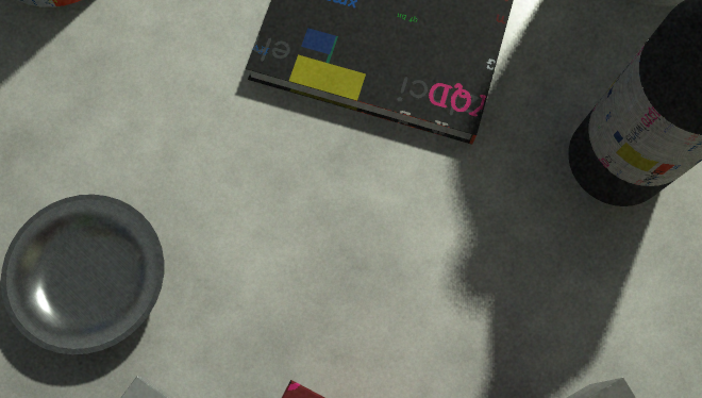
### How much distance separates the camera from the bowl at (x=82, y=274)? I need it in meters.
~0.448 m.

### Judge whether point (x=570, y=81) lies more than 0.25 m away from the camera.
Yes.

### Measure the straight-line distance from the bowl at (x=82, y=274) to point (x=16, y=262). I need it in meters.
~0.035 m.

### Give me the direct distance from point (x=155, y=131) to point (x=499, y=35). I need it in meters.
~0.216 m.

### What's the distance between point (x=570, y=81) and point (x=362, y=211)? I need it in meters.
~0.154 m.

### How far from the camera would you say point (x=314, y=22) is? I need it in meters.
~0.484 m.

### In this picture, how far from the camera is point (x=499, y=35)? I need it in meters.
~0.484 m.

